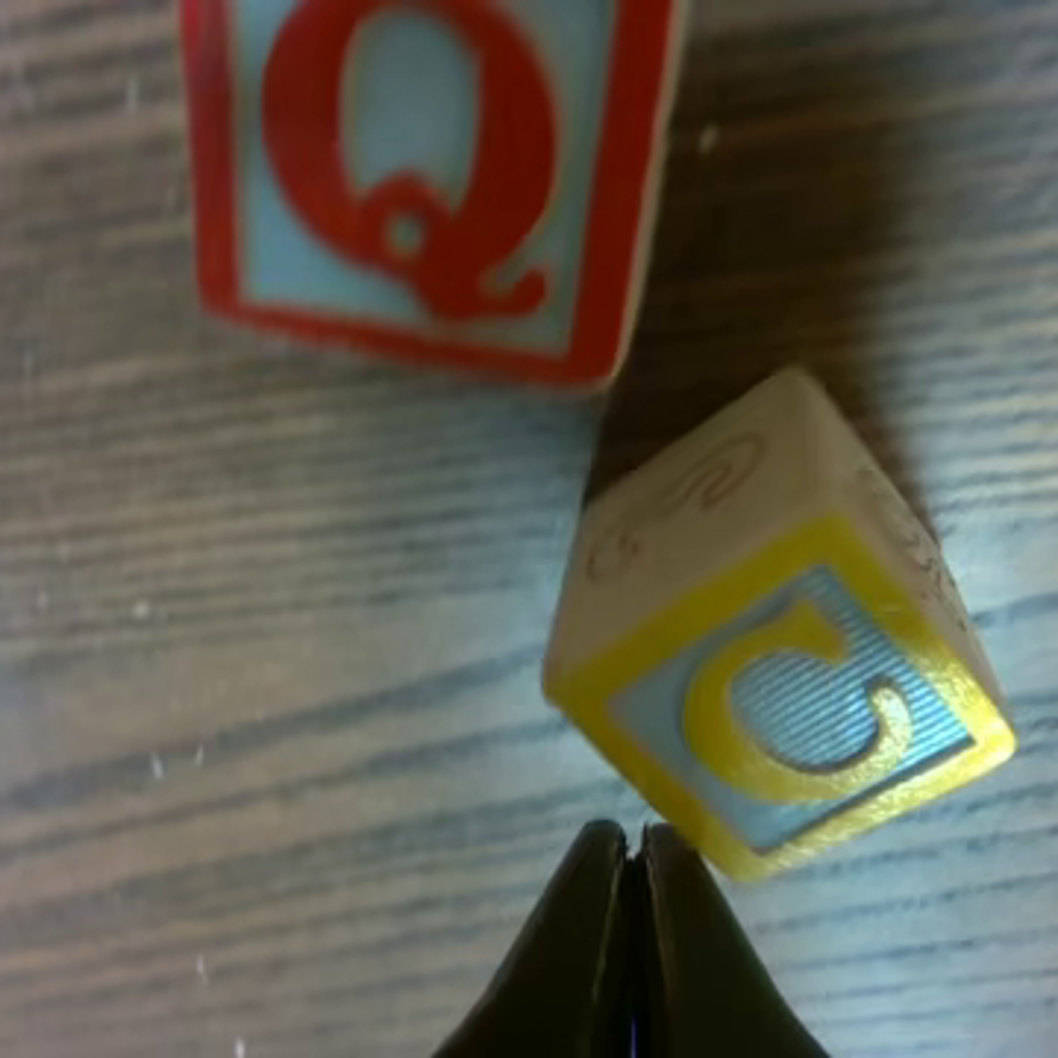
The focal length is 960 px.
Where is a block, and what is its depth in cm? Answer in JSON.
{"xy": [771, 677], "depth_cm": 8.1}
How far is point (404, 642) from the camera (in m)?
0.116
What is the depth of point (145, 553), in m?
0.113
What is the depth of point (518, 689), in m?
0.118
